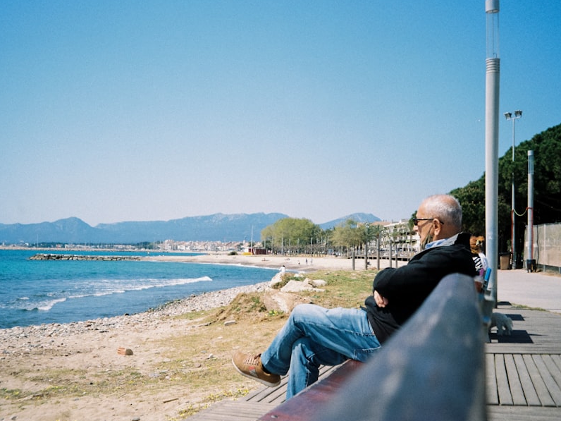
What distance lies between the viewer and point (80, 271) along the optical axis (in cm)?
7266

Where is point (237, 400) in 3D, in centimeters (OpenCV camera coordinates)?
(-41, 184, 475)

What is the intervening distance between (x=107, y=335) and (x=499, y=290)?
1253 cm

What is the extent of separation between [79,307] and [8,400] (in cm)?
2080

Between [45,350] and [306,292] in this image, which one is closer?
[45,350]

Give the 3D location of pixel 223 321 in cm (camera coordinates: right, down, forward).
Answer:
(-167, 327, 1440)

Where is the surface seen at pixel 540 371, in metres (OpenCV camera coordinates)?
(2.66, 1.65, 5.10)

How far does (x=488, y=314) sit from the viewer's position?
6.61 ft

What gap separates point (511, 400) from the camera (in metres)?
4.25

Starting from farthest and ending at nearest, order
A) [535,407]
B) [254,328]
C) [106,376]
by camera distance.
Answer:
1. [254,328]
2. [106,376]
3. [535,407]

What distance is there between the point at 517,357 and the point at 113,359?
9.00m

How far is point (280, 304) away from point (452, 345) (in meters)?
12.9

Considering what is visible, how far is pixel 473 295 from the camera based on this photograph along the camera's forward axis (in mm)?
1072

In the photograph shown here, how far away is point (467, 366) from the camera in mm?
495

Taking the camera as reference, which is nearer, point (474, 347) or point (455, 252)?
point (474, 347)

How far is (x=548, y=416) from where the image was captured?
3823 mm

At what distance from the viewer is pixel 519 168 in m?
33.1

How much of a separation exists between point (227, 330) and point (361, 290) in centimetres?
581

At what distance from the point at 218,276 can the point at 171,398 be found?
177 ft

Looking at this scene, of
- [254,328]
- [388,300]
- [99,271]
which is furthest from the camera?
[99,271]

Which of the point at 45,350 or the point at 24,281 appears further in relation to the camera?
the point at 24,281

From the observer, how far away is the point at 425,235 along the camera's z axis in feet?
12.7

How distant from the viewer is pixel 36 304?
29.0 meters
